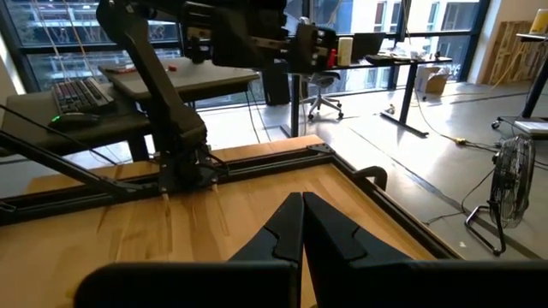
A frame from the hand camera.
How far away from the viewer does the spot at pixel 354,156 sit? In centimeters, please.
I'd say 253.4 cm.
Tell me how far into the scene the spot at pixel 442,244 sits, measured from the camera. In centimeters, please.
Looks like 45.4 cm.
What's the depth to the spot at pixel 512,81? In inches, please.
The spot at pixel 512,81 sits about 186.2 in away.
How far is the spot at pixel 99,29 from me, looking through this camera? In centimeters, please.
I'd say 281.7 cm.
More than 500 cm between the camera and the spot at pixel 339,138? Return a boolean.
False
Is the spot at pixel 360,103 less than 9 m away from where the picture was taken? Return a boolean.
True
